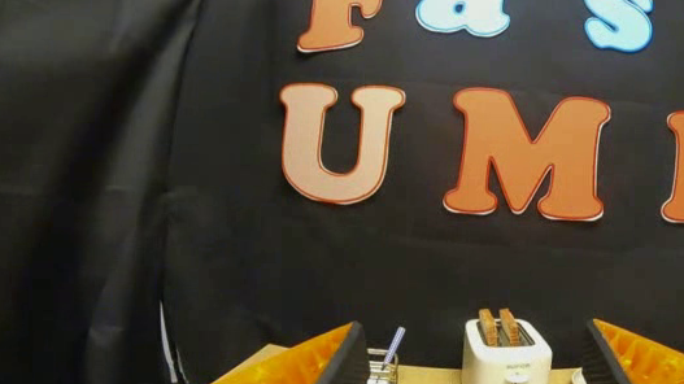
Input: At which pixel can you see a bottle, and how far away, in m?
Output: No bottle in view
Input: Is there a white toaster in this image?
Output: Yes
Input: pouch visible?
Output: No
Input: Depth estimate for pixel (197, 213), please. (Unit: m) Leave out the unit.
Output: 0.978
